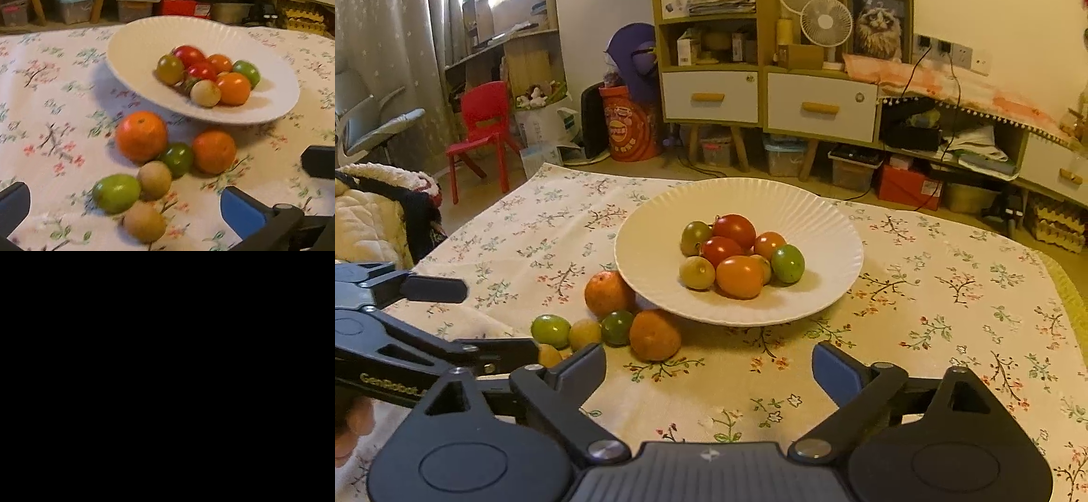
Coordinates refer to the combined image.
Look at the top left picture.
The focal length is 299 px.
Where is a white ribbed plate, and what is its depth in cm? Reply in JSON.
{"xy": [134, 53], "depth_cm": 32.5}
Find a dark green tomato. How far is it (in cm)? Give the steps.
Location: (177, 159)
Opposite edges: (168, 146), (189, 171)
Span in the image = √((189 − 168)² + (171 − 146)²) = 33 px
Physical span ≈ 2.6 cm
Depth = focal length × physical span / span in the image = 299 × 2.6 / 33 = 23.6 cm
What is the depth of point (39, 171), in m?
0.236
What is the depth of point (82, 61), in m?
0.361
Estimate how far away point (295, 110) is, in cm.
30.5
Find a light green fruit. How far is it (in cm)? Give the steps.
Location: (117, 192)
Opposite edges: (96, 206), (137, 179)
Span in the image = √((137 − 96)² + (206 − 179)²) = 49 px
Physical span ≈ 3.6 cm
Depth = focal length × physical span / span in the image = 299 × 3.6 / 49 = 22.0 cm
